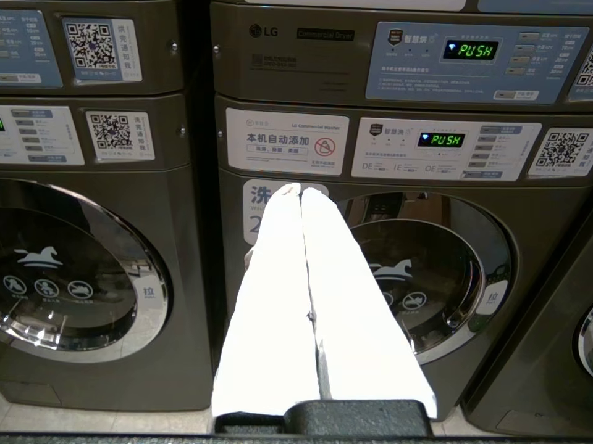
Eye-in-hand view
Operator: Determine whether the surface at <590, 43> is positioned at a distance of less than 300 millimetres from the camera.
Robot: No
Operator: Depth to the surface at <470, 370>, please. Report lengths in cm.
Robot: From the viewpoint of this photo, the surface at <470, 370> is 112.4 centimetres away.
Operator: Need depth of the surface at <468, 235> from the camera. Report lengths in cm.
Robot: The camera is separated from the surface at <468, 235> by 82.0 centimetres.
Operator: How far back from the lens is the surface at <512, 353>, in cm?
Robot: The camera sees the surface at <512, 353> at a depth of 107.9 centimetres.
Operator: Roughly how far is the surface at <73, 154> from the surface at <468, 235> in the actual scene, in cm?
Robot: The surface at <468, 235> lies at a distance from the surface at <73, 154> of about 74.6 centimetres.
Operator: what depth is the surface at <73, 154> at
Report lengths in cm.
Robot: The surface at <73, 154> sits 67.4 centimetres from the camera.
